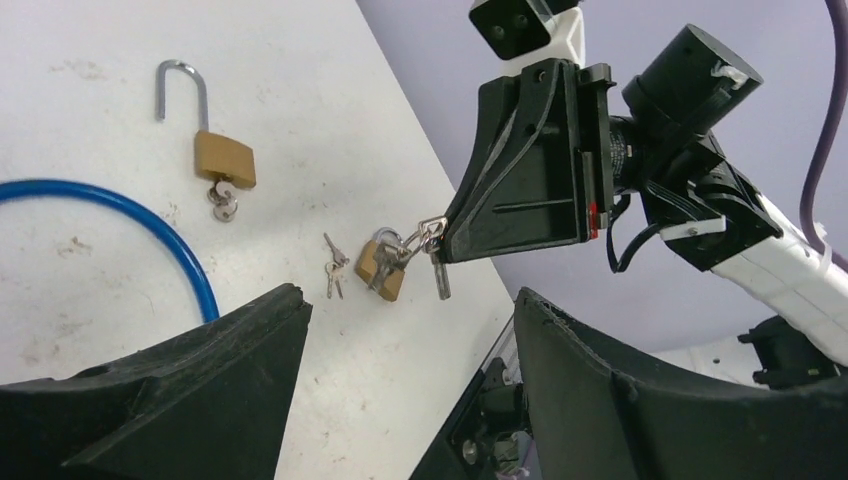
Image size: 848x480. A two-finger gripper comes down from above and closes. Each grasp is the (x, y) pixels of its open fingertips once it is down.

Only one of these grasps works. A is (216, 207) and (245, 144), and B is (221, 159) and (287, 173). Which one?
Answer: A

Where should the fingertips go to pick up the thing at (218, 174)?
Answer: [[183, 164], [259, 184]]

